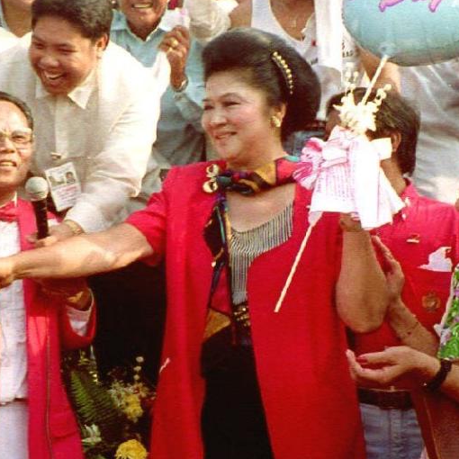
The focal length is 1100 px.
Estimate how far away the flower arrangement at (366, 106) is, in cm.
340.8
